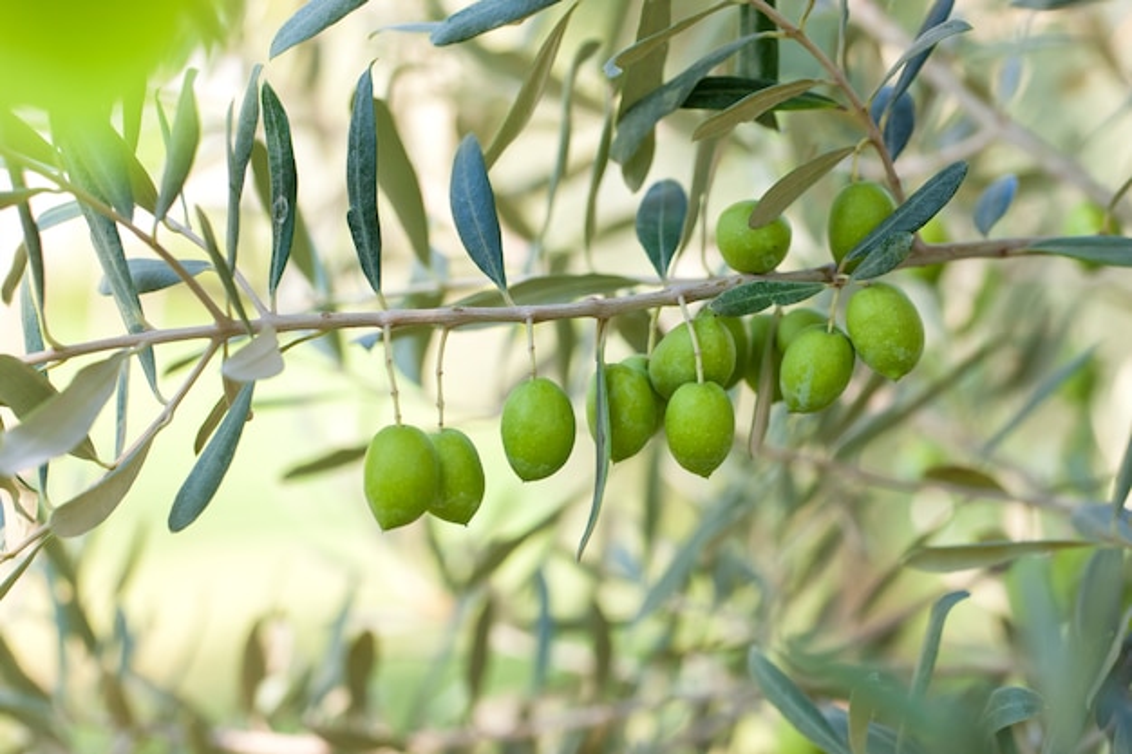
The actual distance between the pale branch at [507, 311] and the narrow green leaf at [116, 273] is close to 91 mm.
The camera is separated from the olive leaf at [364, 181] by 416 mm.
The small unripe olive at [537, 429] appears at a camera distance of 387 mm.
